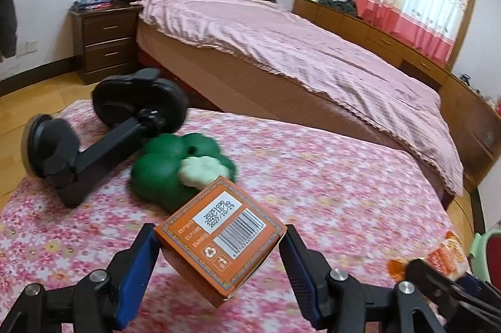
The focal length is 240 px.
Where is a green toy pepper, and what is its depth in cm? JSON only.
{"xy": [177, 173], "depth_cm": 19.0}
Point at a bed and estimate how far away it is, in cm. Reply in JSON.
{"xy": [284, 55], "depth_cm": 91.0}
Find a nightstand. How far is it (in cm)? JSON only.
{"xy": [106, 39], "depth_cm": 131.1}
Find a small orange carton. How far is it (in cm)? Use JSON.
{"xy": [221, 240], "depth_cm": 9.9}
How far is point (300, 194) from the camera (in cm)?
23.7
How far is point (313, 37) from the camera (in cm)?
146.0
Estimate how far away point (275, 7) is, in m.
2.10
